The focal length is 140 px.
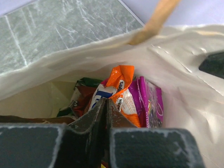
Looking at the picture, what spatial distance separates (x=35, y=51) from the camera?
14.72 inches

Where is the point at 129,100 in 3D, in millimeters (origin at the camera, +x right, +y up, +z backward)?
(21, -19, -166)

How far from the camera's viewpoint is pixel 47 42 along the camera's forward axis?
1.273ft

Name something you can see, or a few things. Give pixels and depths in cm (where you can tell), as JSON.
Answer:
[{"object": "orange packet", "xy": [121, 80], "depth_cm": 16.2}, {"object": "purple pouch", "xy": [151, 102]}]

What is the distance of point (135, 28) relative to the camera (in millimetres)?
468

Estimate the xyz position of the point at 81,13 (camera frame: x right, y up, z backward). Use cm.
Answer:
(-9.6, 22.3, -43.8)

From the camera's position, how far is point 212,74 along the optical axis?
0.297ft

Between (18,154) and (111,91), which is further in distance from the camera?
(111,91)

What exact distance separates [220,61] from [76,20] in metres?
0.428

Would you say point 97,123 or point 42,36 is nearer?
point 97,123

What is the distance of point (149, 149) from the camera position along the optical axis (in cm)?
3.1

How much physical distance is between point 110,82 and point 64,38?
306 mm

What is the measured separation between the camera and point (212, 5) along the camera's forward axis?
343 millimetres

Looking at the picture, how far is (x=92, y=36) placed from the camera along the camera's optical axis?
1.391 ft

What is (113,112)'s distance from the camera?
0.102 meters

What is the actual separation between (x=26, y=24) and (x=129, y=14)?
324 millimetres

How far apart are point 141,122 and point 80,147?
135 millimetres
